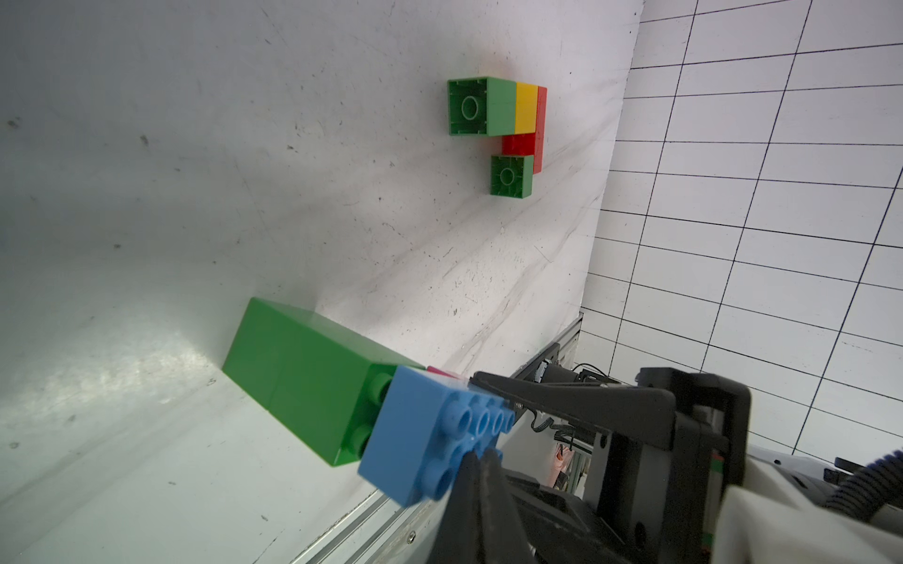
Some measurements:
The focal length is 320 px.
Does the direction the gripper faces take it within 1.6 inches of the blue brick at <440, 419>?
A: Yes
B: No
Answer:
A
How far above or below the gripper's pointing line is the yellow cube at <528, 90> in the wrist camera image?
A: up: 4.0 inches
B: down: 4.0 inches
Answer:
A
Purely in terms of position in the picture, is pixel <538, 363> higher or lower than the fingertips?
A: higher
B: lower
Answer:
A
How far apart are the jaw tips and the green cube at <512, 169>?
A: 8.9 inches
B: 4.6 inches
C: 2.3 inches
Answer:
A
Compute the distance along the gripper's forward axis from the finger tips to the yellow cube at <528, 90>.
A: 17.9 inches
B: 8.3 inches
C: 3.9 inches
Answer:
B
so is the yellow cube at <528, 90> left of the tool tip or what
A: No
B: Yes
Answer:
A
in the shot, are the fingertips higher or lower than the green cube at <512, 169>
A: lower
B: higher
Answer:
A
